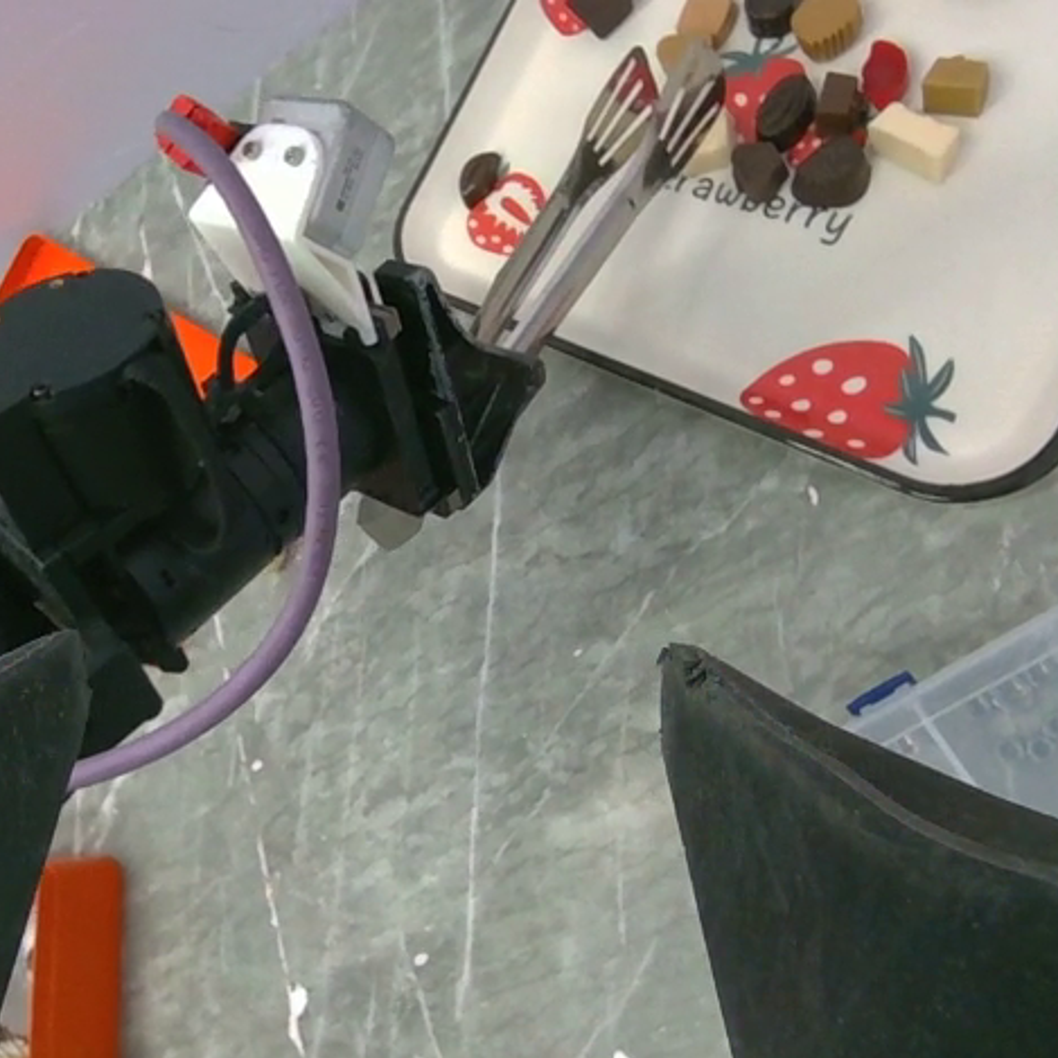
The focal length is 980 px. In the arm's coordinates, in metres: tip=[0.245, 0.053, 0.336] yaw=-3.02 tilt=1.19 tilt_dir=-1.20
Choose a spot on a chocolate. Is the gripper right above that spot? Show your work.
Chocolate: pixel (831, 179)
Spot straight below the gripper: (798, 739)
Error right in the picture ≈ 0.042 m
Error up in the picture ≈ 0.246 m
Picture right, in the arm's axes = (cos(yaw), sin(yaw)) = (cos(-3.02), sin(-3.02)) = (-0.993, -0.121)
Picture up, in the arm's axes = (-sin(yaw), cos(yaw)) = (0.121, -0.993)
Move = error right × picture right + error up × picture up = 0.042 × (-0.993, -0.121) + 0.246 × (0.121, -0.993) = (-0.012, -0.249) m
Target = tip + move = (0.245, 0.053) + (-0.012, -0.249) = (0.233, -0.196) m
Distance to move = √((-0.012)² + (-0.249)²) = 0.249 m
Lined up (within 0.02 m)? 0.249 ≥ 0.02, so no
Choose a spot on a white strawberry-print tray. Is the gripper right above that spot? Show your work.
White strawberry-print tray: pixel (892, 328)
Spot straight below the gripper: (798, 739)
Error right in the picture ≈ 0.057 m
Error up in the picture ≈ 0.174 m
Picture right, in the arm's axes = (cos(yaw), sin(yaw)) = (cos(-3.02), sin(-3.02)) = (-0.993, -0.121)
Picture up, in the arm's axes = (-sin(yaw), cos(yaw)) = (0.121, -0.993)
Move = error right × picture right + error up × picture up = 0.057 × (-0.993, -0.121) + 0.174 × (0.121, -0.993) = (-0.036, -0.180) m
Target = tip + move = (0.245, 0.053) + (-0.036, -0.180) = (0.209, -0.127) m
Distance to move = √((-0.036)² + (-0.180)²) = 0.184 m
Lined up (within 0.02 m)? 0.184 ≥ 0.02, so no
